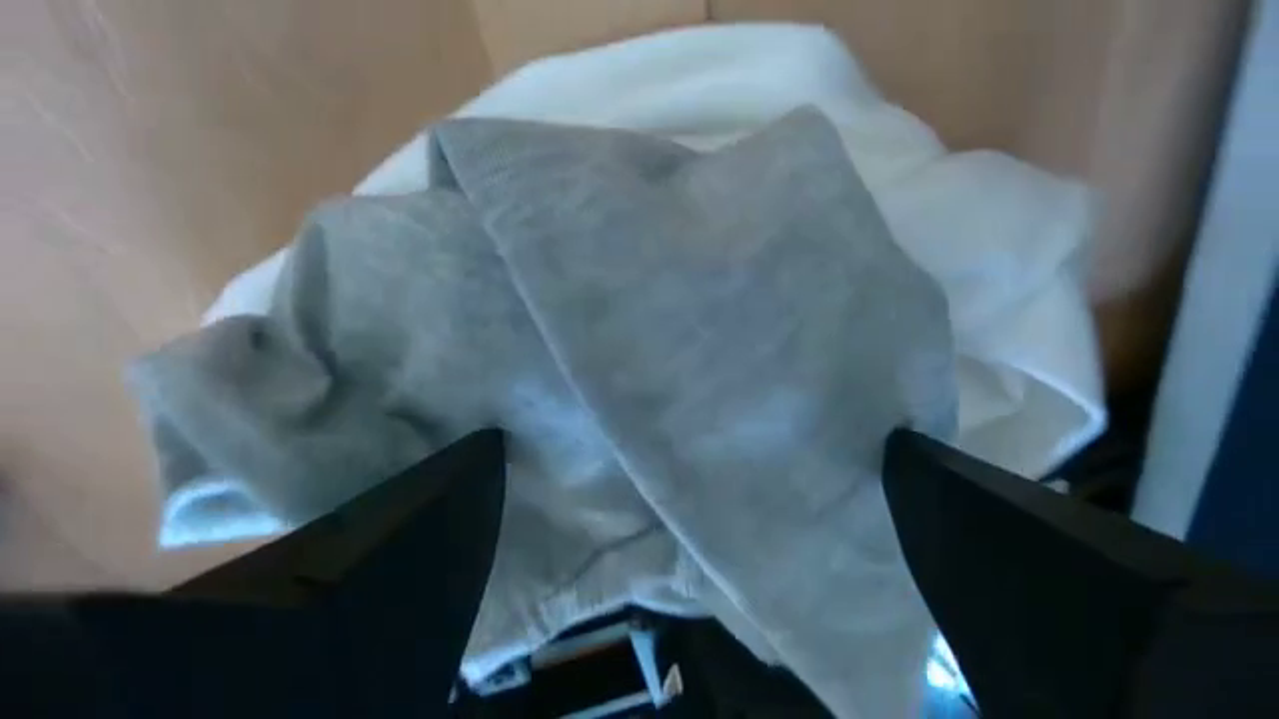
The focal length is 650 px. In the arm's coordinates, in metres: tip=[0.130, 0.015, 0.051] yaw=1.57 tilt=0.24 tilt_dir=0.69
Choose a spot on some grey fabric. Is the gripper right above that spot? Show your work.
Grey fabric: at (598, 400)
Where the gripper would land: (698, 469)
Offset right in the image ≈ -0.016 m
Offset up in the image ≈ 0.018 m
Image right, in the arm's axes = (cos(yaw), sin(yaw)) = (cos(1.57), sin(1.57)) = (0.001, 1.000)
Image up, in the arm's axes = (-sin(yaw), cos(yaw)) = (-1.000, 0.001)
Move = offset right × image right + offset up × image up = -0.016 × (0.001, 1.000) + 0.018 × (-1.000, 0.001) = (-0.018, -0.016) m
Target = tip + move = (0.130, 0.015) + (-0.018, -0.016) = (0.112, -0.001) m
Length of the move = √((-0.018)² + (-0.016)²) = 0.024 m
Lined up (within 0.02 m)? 0.024 ≥ 0.02, so no
